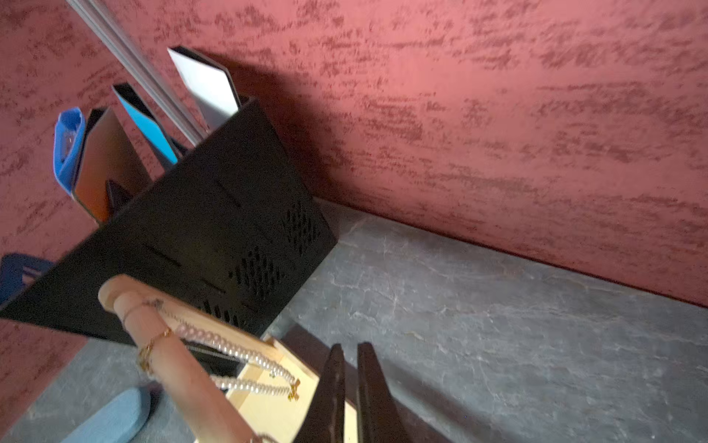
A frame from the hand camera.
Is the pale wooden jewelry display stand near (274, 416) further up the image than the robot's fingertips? no
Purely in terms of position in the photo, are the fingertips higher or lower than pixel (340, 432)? higher
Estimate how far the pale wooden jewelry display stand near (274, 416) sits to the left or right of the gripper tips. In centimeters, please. left by 10.2 cm
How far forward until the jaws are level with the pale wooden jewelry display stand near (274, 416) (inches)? 4.8 in
